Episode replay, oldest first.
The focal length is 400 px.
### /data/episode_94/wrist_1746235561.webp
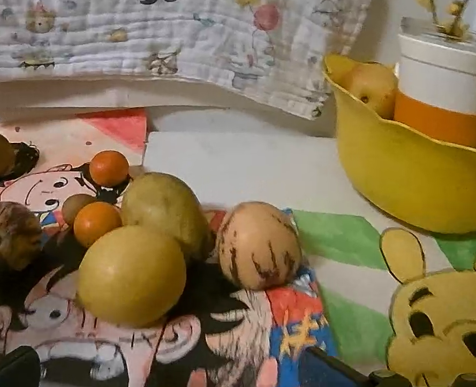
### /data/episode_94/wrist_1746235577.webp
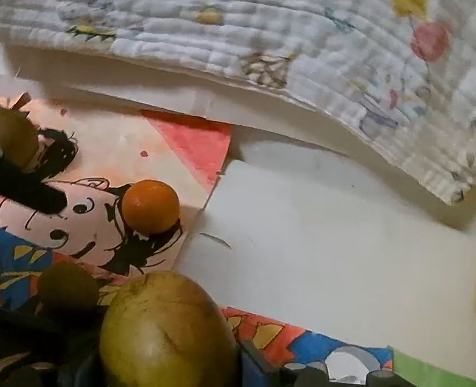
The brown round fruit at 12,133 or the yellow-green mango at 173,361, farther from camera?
the brown round fruit
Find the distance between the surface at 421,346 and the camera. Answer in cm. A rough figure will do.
about 20 centimetres
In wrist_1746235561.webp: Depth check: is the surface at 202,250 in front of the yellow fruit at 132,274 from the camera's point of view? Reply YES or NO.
NO
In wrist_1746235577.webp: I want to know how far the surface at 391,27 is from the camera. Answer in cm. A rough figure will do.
about 22 centimetres
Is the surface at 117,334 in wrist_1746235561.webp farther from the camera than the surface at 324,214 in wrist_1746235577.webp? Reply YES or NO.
NO
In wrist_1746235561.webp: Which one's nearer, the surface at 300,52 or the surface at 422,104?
the surface at 422,104
